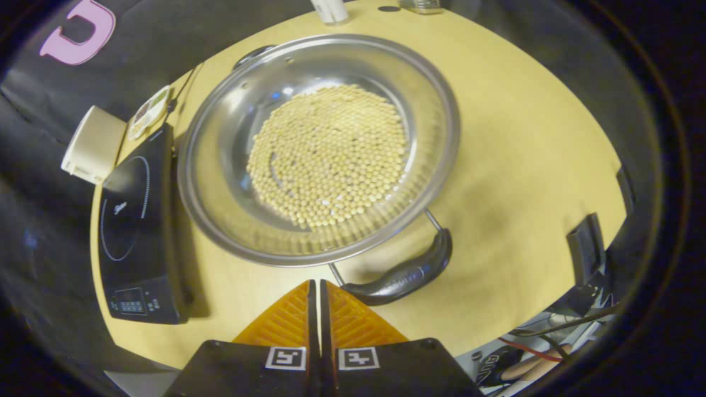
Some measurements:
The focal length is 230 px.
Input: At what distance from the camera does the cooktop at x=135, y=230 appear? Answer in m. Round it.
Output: 0.21 m
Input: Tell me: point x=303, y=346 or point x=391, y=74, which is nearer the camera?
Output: point x=303, y=346
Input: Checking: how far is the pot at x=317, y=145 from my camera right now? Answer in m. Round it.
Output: 0.25 m
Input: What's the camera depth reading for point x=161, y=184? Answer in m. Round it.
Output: 0.23 m
